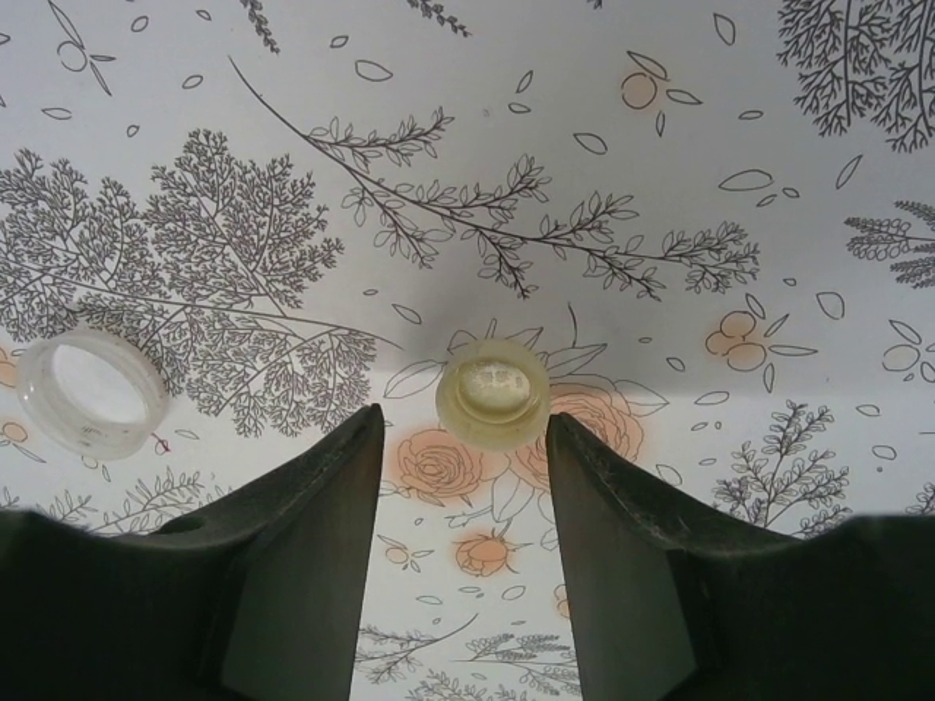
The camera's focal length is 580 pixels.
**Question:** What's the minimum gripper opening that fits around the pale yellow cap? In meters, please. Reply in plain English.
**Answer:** roughly 0.028 metres

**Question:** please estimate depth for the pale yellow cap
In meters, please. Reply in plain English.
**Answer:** 0.143 metres.

